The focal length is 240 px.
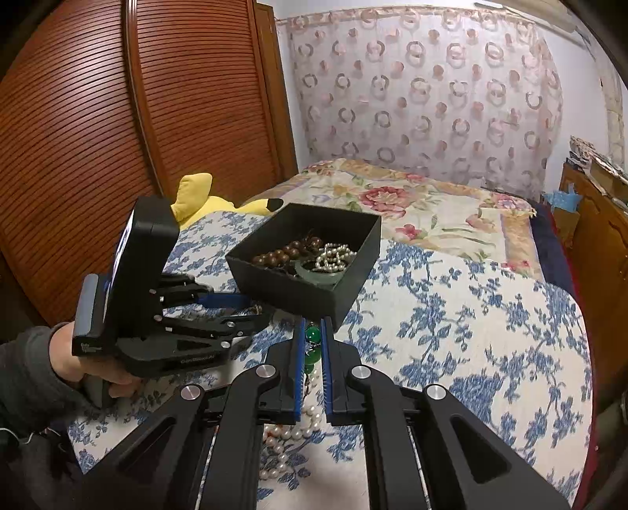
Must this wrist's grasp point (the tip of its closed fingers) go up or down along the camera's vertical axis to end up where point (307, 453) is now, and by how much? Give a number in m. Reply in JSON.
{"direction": "down", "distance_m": 0.101}

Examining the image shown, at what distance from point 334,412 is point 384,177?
4.472 feet

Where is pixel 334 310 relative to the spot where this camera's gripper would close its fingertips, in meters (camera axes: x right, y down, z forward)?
(0.018, 0.002, 0.072)

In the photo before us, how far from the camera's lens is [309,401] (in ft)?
0.562

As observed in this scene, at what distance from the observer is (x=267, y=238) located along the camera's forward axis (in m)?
0.297

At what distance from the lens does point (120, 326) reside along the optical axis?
11.5cm

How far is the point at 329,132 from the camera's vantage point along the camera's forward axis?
78.26 inches

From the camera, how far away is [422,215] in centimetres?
90.8

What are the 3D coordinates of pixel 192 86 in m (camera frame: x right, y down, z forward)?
(-0.504, -0.748, 0.711)

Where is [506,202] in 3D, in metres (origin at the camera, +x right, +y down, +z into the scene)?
(0.985, -0.318, 0.907)

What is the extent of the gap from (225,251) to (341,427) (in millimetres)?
296

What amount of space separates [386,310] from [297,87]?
2.327 metres

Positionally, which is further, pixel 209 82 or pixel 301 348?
pixel 209 82

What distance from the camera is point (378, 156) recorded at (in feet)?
6.247

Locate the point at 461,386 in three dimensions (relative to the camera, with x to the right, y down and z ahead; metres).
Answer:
(0.123, 0.101, 0.154)

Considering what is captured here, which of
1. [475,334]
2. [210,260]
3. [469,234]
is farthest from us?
[469,234]

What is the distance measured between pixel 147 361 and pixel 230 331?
7.5 centimetres

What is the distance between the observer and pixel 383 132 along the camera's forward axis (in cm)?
174.1

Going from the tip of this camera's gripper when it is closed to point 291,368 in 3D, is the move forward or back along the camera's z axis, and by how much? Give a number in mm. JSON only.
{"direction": "back", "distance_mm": 45}

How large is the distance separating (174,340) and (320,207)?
0.742 feet

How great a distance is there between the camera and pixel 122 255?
10.4 cm

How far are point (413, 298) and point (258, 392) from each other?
0.684 ft

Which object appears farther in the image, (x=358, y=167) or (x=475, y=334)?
(x=358, y=167)

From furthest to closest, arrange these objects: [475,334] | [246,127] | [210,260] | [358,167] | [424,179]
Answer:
[358,167] > [424,179] > [246,127] > [210,260] > [475,334]

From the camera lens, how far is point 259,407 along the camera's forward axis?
6.7 cm

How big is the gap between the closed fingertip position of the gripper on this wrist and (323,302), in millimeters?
72

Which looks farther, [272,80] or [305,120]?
[305,120]
